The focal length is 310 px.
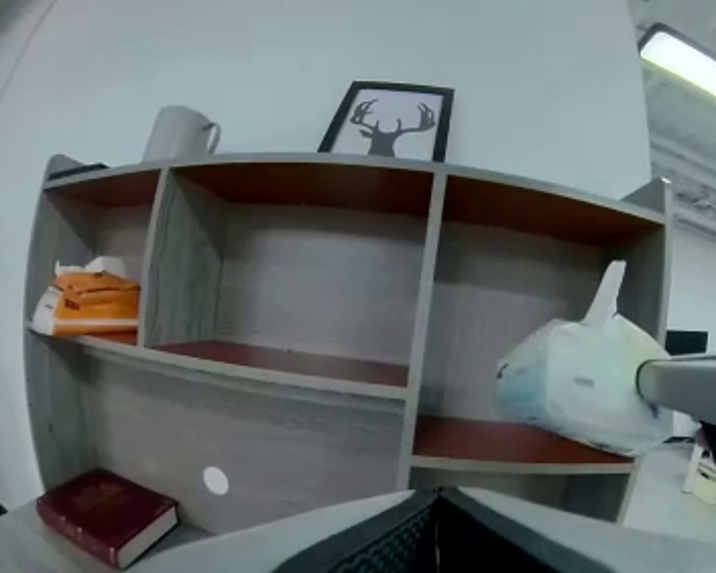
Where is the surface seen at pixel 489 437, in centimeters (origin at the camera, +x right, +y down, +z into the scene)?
(14.3, 17.1, 29.6)

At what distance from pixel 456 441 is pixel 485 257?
0.787 ft

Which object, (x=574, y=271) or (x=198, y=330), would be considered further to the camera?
(x=198, y=330)

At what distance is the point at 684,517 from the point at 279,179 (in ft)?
8.753

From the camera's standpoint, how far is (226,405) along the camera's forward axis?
438 mm

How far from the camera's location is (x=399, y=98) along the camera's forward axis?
0.417 meters

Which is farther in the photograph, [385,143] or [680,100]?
[680,100]

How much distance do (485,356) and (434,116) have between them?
0.331 m

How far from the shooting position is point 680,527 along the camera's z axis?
31.90 inches

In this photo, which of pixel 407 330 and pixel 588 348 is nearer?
pixel 588 348

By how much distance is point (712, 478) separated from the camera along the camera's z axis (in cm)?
98.1

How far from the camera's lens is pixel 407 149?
1.189 feet

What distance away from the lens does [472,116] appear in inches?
16.11

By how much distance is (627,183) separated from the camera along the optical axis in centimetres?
35.0

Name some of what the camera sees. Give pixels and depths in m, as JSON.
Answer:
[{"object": "pack", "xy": [578, 387], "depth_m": 0.132}]

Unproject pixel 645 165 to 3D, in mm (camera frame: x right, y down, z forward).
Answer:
(436, -220, 347)

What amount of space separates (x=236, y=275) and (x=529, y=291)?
411mm

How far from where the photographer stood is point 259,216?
45.6 centimetres
